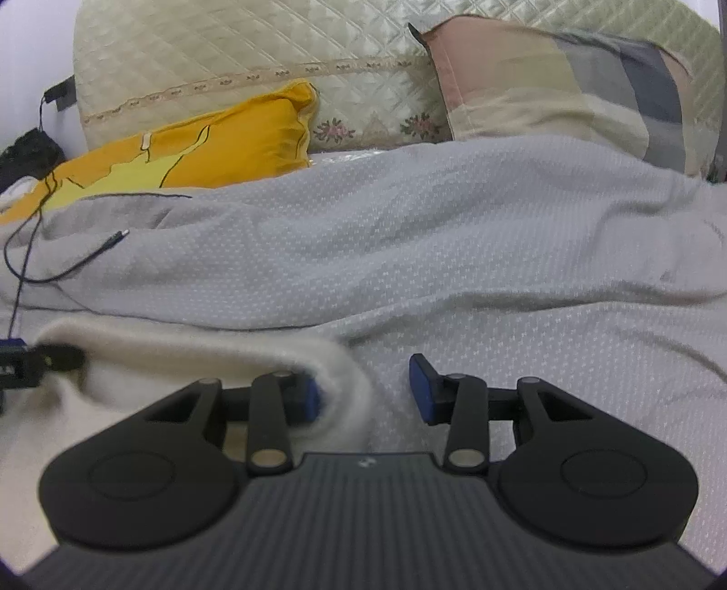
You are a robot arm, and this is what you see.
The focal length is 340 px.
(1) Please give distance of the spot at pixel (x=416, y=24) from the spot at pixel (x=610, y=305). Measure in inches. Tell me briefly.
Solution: Approximately 22.0 inches.
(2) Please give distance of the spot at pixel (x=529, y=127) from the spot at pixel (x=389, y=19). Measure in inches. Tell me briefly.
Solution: Approximately 13.6 inches.
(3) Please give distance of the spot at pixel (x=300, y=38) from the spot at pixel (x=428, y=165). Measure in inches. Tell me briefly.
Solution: Approximately 17.7 inches.
